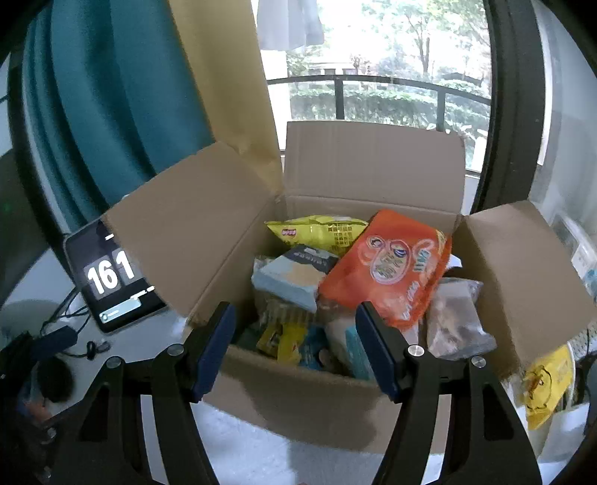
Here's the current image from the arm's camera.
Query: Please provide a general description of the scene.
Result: An open container filled with assorted packaged goods rests on a light surface in front of a window. Curtains hang to the left, a device with a lit screen stands nearby, and greenery is visible outdoors beyond a railing. Dark gripper parts extend into the foreground.
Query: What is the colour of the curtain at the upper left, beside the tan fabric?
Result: Teal blue
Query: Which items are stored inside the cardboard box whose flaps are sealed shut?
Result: The box's flaps are open, and it holds assorted packages.
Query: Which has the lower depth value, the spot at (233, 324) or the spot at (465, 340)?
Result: the spot at (233, 324)
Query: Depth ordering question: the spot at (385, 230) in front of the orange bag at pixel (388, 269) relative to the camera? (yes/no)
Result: no
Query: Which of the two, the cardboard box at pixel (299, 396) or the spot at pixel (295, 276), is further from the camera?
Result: the spot at pixel (295, 276)
